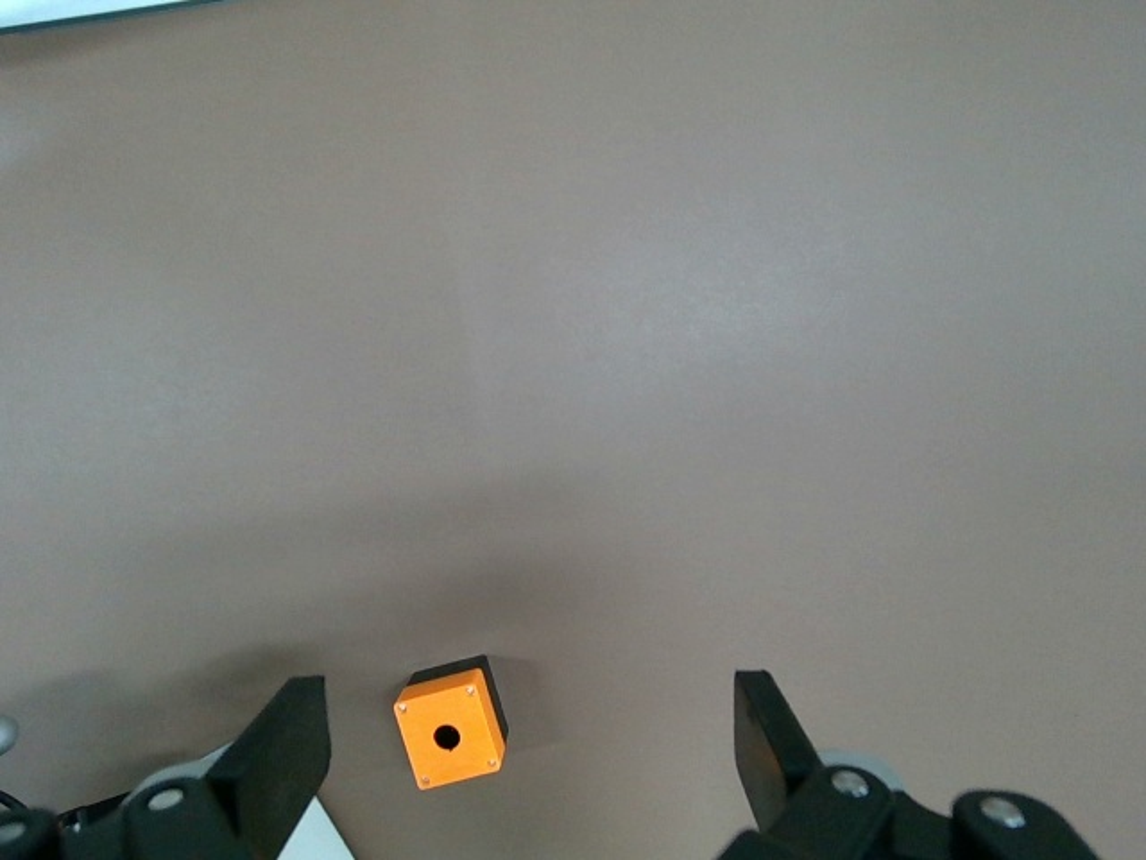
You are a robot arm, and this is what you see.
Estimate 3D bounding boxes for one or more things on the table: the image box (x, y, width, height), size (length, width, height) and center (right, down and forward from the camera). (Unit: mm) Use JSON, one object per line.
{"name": "orange and black box", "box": [394, 656, 115, 134], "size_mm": [85, 82, 67], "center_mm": [-100, 246, 600]}

